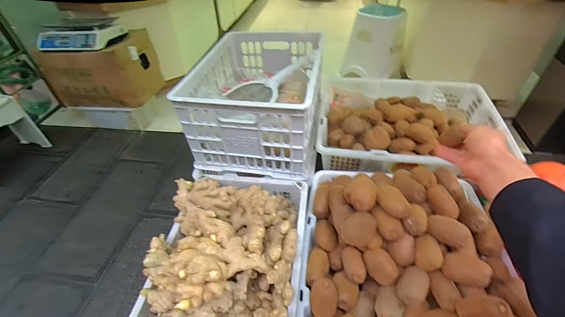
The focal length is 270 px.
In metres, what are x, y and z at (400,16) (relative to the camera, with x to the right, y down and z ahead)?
(0.681, -0.820, 1.608)

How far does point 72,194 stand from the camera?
1.024 meters

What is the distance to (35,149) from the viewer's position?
4.157 feet

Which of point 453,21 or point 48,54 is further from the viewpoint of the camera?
point 453,21

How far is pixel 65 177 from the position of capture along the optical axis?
3.543ft

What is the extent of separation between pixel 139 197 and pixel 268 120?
2.307 feet

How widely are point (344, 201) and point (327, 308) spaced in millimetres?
199

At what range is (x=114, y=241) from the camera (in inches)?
38.78

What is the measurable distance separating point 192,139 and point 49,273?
61.3cm

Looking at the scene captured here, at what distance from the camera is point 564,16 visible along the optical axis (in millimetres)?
1185

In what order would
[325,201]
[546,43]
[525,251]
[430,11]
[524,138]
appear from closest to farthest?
[525,251]
[325,201]
[546,43]
[524,138]
[430,11]

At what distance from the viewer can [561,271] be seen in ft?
0.863

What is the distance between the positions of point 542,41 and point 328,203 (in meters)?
1.416

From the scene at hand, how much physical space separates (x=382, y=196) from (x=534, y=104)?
141.8 centimetres

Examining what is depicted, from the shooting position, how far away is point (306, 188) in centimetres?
60.7

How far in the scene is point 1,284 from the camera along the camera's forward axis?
2.326ft

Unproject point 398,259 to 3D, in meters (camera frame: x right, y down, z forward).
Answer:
(0.204, 0.179, 0.483)

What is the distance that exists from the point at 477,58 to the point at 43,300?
2107mm

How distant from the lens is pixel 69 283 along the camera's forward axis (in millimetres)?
795

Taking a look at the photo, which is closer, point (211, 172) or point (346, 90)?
point (211, 172)

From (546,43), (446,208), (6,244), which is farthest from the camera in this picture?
(546,43)

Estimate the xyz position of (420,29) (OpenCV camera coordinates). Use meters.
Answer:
(0.826, -0.777, 1.676)

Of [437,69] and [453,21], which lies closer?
[453,21]
